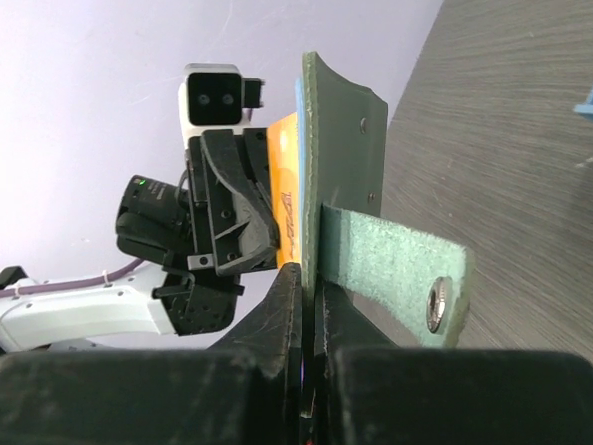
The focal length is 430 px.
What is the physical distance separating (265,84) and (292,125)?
56.6 cm

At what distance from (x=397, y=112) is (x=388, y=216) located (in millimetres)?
191

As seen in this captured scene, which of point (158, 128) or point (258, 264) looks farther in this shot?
point (158, 128)

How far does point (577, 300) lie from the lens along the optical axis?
0.860 feet

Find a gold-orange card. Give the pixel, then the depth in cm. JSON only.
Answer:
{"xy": [287, 209], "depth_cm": 20.8}

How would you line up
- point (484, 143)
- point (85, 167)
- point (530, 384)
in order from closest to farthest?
point (530, 384)
point (484, 143)
point (85, 167)

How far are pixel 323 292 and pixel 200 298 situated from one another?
0.304 metres

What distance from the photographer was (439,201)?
0.462 m

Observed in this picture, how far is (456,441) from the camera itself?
2.9 cm

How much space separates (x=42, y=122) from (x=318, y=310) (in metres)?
0.758

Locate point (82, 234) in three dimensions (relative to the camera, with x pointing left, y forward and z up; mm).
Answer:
(372, 772, -21)

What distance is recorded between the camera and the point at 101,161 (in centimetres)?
73.8

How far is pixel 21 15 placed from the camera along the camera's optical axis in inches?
26.16

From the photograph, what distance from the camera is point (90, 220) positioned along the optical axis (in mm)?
765

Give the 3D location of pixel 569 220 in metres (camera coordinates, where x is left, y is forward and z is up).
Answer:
(-0.189, 0.288, 0.001)

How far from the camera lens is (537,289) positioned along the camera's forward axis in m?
0.295

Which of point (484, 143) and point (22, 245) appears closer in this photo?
point (484, 143)

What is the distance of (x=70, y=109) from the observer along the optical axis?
2.326 ft
